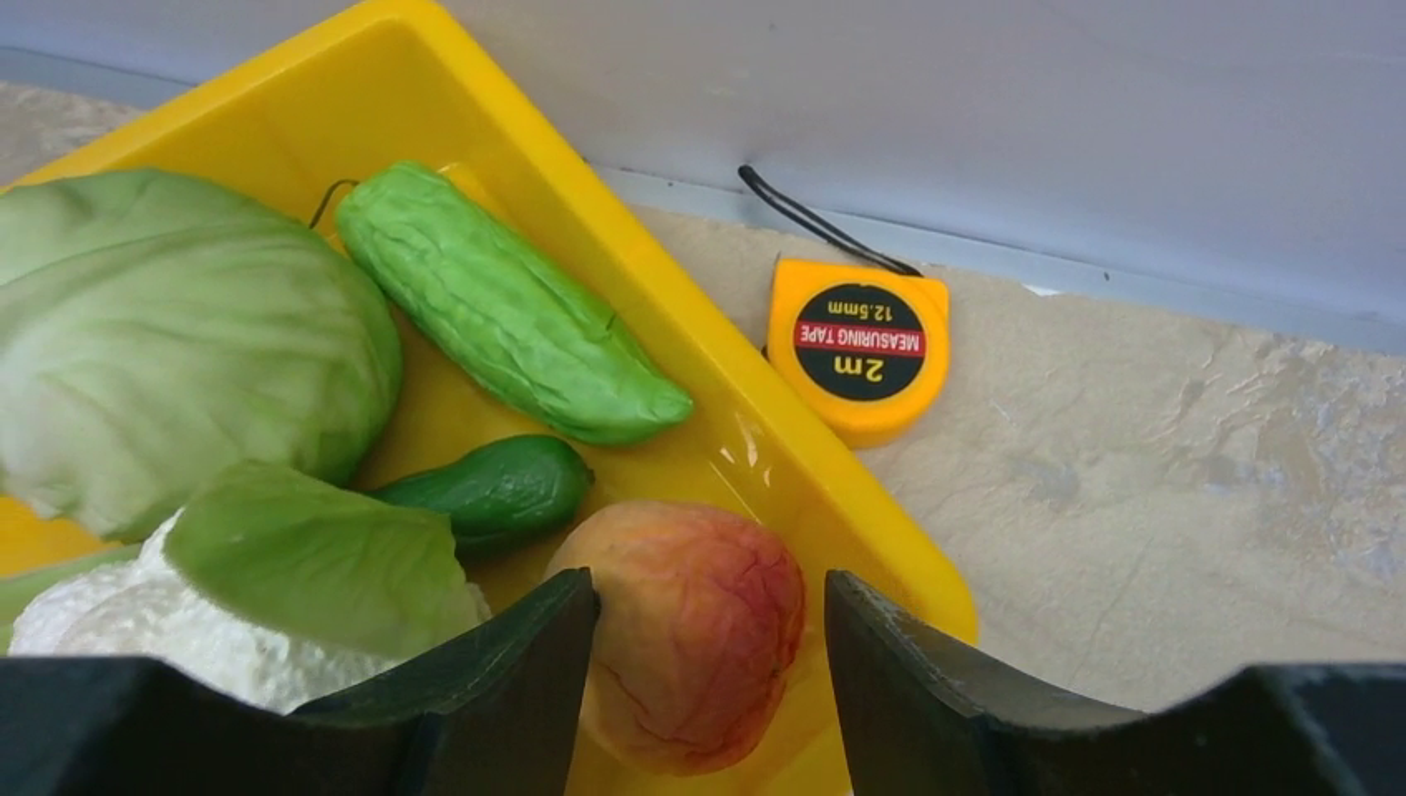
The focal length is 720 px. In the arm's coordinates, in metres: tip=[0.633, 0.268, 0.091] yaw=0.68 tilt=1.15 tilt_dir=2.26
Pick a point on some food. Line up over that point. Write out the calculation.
Food: at (509, 315)
Going straight down, the gripper lands at: (704, 584)
Error right in the image ≈ -0.054 m
Error up in the image ≈ 0.076 m
Image right, in the arm's axes = (cos(yaw), sin(yaw)) = (cos(0.68), sin(0.68)) = (0.778, 0.629)
Image up, in the arm's axes = (-sin(yaw), cos(yaw)) = (-0.629, 0.778)
Move = error right × image right + error up × image up = -0.054 × (0.778, 0.629) + 0.076 × (-0.629, 0.778) = (-0.090, 0.025) m
Goal = tip + move = (0.633, 0.268) + (-0.090, 0.025) = (0.543, 0.293) m
Distance to move = √((-0.090)² + 0.025²) = 0.093 m
Lined up before moving (within 0.02 m)? 0.093 ≥ 0.02, so no
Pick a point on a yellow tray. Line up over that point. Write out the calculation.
Yellow tray: at (378, 90)
Going straight down, the gripper lands at: (704, 584)
Error right in the image ≈ -0.101 m
Error up in the image ≈ 0.153 m
Image right, in the arm's axes = (cos(yaw), sin(yaw)) = (cos(0.68), sin(0.68)) = (0.778, 0.629)
Image up, in the arm's axes = (-sin(yaw), cos(yaw)) = (-0.629, 0.778)
Move = error right × image right + error up × image up = -0.101 × (0.778, 0.629) + 0.153 × (-0.629, 0.778) = (-0.175, 0.056) m
Goal = tip + move = (0.633, 0.268) + (-0.175, 0.056) = (0.458, 0.324) m
Distance to move = √((-0.175)² + 0.056²) = 0.184 m
Lined up before moving (within 0.02 m)? 0.184 ≥ 0.02, so no
